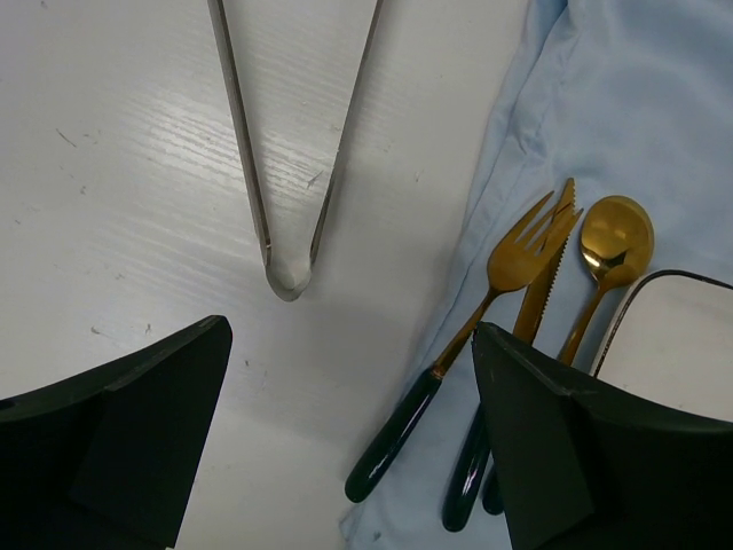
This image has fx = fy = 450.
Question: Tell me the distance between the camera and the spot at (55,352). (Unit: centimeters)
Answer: 22.1 cm.

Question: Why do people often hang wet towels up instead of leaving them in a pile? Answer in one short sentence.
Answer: Hanging lets air reach them so they dry faster and don't turn musty.

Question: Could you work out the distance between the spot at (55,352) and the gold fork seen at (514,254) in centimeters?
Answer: 23.2 cm.

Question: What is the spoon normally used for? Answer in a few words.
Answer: Scooping and eating food

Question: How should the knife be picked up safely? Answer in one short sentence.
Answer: Grip it by the handle and keep clear of the serrated edge.

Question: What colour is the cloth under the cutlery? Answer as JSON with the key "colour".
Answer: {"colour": "light blue"}

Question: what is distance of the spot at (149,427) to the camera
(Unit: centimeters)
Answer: 9.9 cm.

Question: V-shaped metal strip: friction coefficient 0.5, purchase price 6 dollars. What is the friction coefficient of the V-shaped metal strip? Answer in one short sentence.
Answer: The friction coefficient of the V-shaped metal strip is 0.5.

